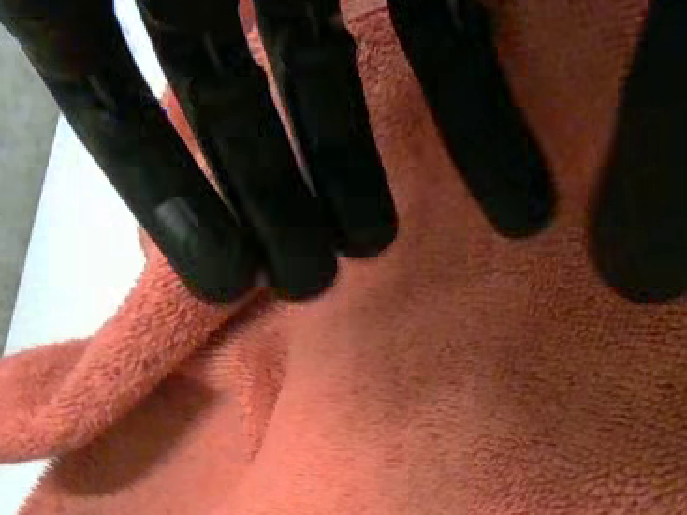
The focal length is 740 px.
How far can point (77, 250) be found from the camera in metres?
0.483

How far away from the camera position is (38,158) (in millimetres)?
587

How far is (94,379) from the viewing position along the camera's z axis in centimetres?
23.1

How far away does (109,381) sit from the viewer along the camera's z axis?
0.228m
